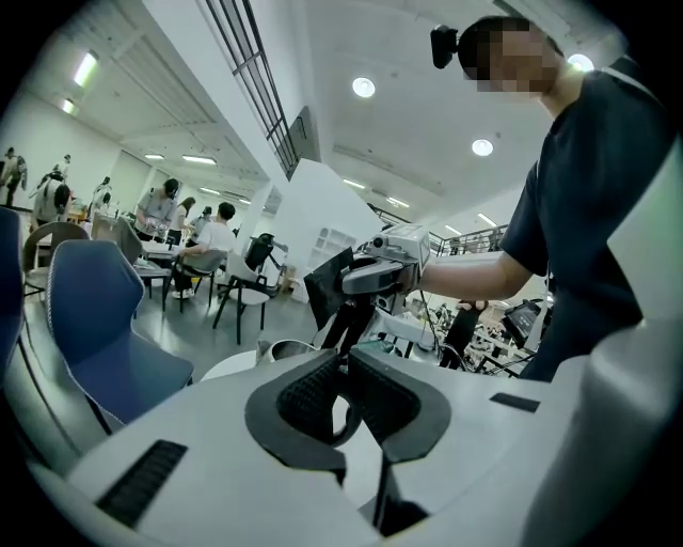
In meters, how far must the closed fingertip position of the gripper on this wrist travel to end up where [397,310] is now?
0.196

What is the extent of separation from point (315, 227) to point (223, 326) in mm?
3471

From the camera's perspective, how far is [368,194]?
8873 mm

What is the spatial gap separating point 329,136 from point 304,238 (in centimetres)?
462.0

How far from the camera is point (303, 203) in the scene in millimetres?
4413

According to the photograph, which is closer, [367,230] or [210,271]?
[210,271]

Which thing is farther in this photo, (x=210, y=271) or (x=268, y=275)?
(x=268, y=275)

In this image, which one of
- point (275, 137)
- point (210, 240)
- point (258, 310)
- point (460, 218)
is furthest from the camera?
point (460, 218)

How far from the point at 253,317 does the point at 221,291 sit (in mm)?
934

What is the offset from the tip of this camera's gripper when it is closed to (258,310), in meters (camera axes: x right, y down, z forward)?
(-1.401, 0.620, 2.347)

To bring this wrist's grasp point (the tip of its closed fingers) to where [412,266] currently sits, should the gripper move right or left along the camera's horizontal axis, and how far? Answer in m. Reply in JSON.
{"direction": "right", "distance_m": 0.103}

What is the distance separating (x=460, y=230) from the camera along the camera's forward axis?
794.5 centimetres

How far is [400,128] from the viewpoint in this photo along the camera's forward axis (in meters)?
4.191

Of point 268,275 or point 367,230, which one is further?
point 367,230

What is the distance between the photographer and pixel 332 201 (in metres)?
4.474

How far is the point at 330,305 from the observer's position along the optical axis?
0.691 ft

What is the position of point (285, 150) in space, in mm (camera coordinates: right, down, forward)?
(-1691, -3533, 3972)

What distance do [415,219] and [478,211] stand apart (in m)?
3.929

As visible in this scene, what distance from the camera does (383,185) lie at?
307.47 inches

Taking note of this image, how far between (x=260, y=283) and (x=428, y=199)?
840.0 cm

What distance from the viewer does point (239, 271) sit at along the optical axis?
1.661m

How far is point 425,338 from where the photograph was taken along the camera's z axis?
1544 mm

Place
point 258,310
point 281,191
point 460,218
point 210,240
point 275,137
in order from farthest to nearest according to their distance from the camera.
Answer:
point 460,218 → point 281,191 → point 275,137 → point 258,310 → point 210,240

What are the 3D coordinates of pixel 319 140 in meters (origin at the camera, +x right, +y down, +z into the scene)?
(-0.869, -4.840, 5.059)

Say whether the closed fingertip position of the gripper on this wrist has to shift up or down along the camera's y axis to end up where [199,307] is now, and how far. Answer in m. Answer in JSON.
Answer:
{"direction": "down", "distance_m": 0.443}

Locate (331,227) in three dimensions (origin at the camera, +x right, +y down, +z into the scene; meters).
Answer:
(-0.326, -1.216, 4.481)

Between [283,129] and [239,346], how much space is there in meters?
4.812
